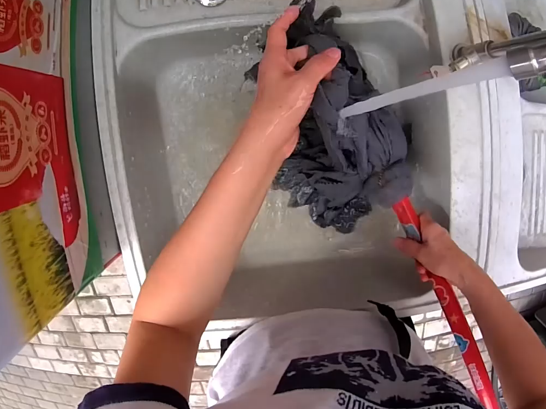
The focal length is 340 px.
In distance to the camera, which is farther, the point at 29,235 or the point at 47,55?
the point at 47,55

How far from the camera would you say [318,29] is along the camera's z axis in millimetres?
404

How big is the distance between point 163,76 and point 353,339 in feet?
1.665

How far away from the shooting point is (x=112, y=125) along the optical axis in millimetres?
414

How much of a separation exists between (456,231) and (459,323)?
141 millimetres

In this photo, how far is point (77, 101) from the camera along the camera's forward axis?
35.5cm

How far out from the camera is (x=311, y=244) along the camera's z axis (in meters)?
0.645

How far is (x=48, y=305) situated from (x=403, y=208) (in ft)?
1.499

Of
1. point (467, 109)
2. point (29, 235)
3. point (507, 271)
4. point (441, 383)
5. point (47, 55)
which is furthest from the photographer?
point (507, 271)

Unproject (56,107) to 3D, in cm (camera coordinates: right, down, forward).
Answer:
(-24.0, -11.2, 30.8)

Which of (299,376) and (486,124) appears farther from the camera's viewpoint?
(486,124)

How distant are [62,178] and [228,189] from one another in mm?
199

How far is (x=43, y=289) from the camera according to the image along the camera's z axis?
0.864 ft

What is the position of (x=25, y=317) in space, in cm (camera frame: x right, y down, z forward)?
(-21.9, 9.7, 22.5)

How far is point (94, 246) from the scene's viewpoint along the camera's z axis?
375 mm

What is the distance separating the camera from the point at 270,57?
0.280 m

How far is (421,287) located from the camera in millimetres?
496

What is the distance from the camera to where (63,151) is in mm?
322

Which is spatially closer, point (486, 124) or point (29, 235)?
point (29, 235)

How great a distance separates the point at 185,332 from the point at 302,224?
388 mm

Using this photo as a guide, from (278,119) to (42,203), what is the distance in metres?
0.245

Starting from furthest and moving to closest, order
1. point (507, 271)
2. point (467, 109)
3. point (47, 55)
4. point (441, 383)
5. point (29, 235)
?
point (507, 271)
point (467, 109)
point (47, 55)
point (29, 235)
point (441, 383)

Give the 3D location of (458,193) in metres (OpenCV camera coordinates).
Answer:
(0.279, -0.019, 0.453)
